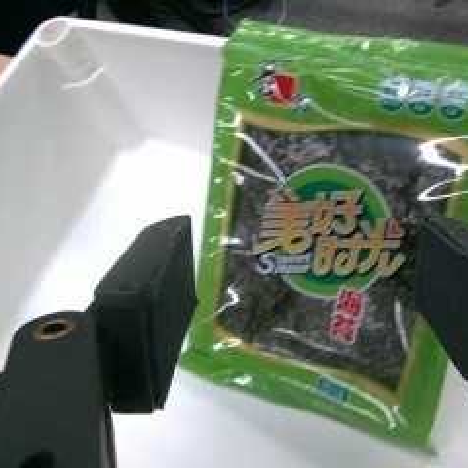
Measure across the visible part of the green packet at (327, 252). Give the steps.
True span ~ 15.1 cm
Edges: (280, 400), (396, 40)
Apparent span = sqrt((396 - 280)**2 + (400 - 40)**2) = 378 px
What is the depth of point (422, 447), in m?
0.168
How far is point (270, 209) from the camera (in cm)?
17.0
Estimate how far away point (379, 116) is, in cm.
14.8
